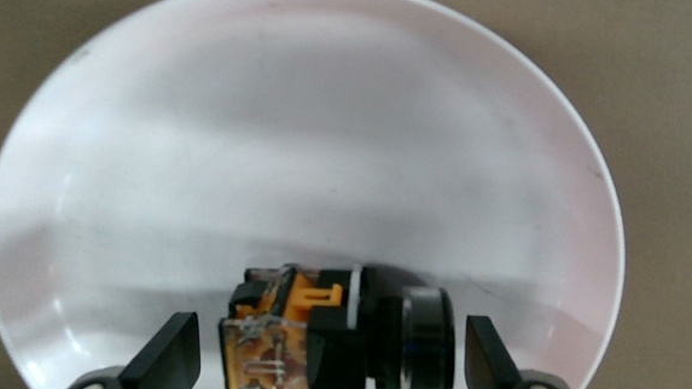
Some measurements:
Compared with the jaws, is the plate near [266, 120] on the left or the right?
Left.
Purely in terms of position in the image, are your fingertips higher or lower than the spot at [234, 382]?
Higher.
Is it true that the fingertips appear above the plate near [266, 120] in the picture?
No.
